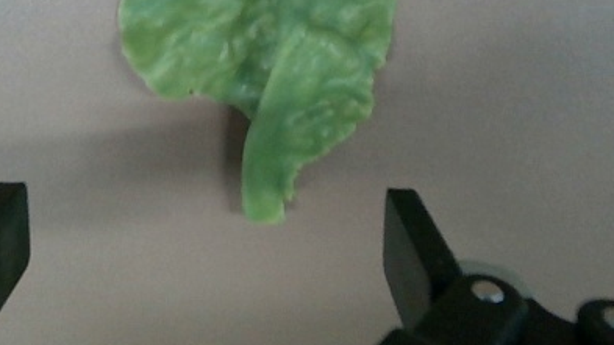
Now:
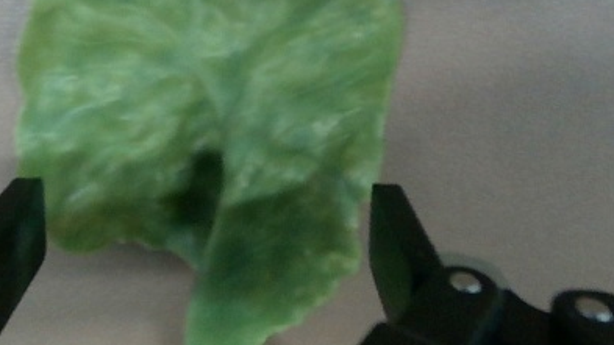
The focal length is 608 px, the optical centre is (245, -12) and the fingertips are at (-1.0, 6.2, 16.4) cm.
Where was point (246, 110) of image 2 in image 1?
out of view
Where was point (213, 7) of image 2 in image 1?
out of view
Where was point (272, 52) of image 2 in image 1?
out of view
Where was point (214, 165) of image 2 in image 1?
[267, 38]
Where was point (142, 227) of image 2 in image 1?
[213, 83]
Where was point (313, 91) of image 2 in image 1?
out of view
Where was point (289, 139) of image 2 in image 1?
[323, 20]
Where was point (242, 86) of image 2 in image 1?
out of view
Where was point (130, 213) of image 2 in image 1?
[204, 71]
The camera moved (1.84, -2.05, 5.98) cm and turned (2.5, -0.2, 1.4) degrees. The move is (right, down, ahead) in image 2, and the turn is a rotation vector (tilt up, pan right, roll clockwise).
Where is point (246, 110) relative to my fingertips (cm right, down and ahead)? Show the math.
Same point in image 1: out of view, so can't triangulate
Depth ≈ 16.6 cm
Right of the camera = (x − centre x) × depth ÷ focal length = (246 − 245) × 16.6 ÷ 608 = 0.0 cm
Down from the camera = (y − centre y) × depth ÷ focal length = (110 − (-12)) × 16.6 ÷ 608 = 3.3 cm
From the fingertips = (right, down, depth) − fingertips = (0.0, 3.3, 16.6) − (-1.0, 6.2, 16.4) = (1.0, -2.9, 0.2) cm
Between the fingers? no
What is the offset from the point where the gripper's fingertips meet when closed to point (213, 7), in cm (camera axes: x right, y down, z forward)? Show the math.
Same point in image 1: out of view, so can't triangulate
Depth ≈ 16.6 cm
Right of the camera = (x − centre x) × depth ÷ focal length = (213 − 245) × 16.6 ÷ 608 = -0.9 cm
Down from the camera = (y − centre y) × depth ÷ focal length = (7 − (-12)) × 16.6 ÷ 608 = 0.5 cm
From the fingertips = (right, down, depth) − fingertips = (-0.9, 0.5, 16.6) − (-1.0, 6.2, 16.4) = (0.1, -5.7, 0.2) cm
Between the fingers? no
